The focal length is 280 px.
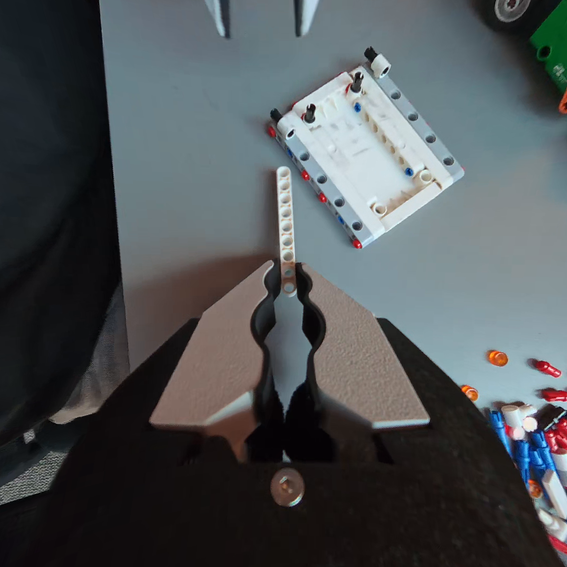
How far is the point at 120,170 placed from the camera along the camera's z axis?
0.540 feet

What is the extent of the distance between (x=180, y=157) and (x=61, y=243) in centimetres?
10.8

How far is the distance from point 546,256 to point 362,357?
0.151 meters

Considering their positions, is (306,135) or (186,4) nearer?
(306,135)

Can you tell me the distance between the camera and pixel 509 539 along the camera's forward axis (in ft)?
0.143

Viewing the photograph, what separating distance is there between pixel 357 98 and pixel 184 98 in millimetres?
101

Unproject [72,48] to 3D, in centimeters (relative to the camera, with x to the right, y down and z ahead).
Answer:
(-13.3, -14.8, 18.7)

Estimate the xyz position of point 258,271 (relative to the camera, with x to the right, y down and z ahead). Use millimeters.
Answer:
(-11, -5, 123)

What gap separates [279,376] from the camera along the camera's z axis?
5.78 inches

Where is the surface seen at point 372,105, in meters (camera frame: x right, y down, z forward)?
(0.051, -0.101, 0.162)

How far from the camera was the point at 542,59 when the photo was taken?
15.7 centimetres

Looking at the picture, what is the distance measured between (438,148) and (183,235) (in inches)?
5.93

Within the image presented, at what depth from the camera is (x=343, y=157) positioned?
0.156 m

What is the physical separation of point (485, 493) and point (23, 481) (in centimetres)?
98.1

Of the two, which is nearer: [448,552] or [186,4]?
[448,552]

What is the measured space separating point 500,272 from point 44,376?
0.320 metres

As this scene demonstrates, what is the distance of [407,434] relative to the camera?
60 millimetres

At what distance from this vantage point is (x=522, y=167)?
0.532ft

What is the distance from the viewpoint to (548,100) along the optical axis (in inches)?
6.60

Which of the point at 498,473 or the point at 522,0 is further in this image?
the point at 522,0

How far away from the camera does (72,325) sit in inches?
8.73
